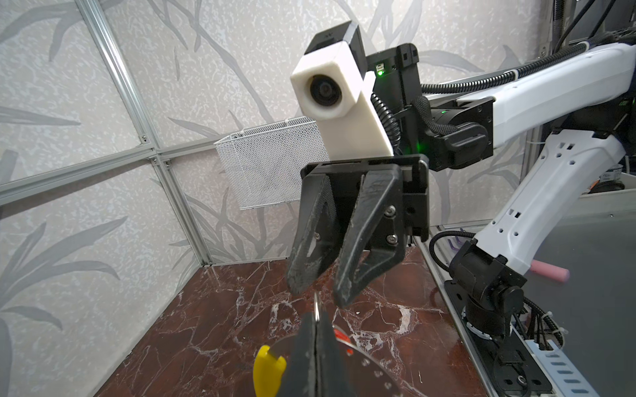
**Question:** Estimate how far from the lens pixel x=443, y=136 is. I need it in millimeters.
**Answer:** 223mm

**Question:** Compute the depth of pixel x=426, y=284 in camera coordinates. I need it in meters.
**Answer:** 0.505m

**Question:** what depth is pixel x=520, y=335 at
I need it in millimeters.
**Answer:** 374mm

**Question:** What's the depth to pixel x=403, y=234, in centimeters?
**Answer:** 15.9cm

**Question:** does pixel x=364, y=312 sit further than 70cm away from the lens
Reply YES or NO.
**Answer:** NO

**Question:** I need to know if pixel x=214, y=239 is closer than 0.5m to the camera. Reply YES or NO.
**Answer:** NO

